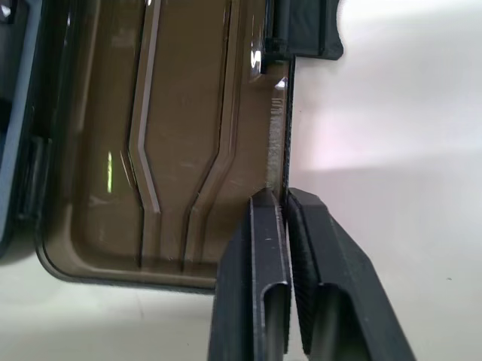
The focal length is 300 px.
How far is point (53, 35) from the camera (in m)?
0.106
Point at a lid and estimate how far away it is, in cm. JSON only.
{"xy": [160, 128], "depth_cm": 10.4}
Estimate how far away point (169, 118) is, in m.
0.104
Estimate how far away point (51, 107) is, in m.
0.103
